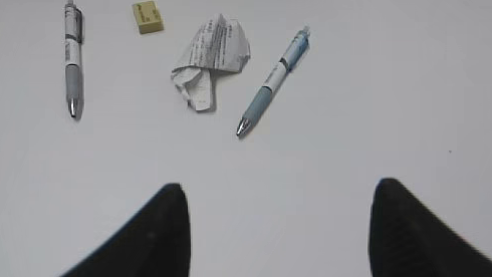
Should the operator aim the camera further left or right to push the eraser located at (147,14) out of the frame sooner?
right
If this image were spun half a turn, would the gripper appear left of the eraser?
yes
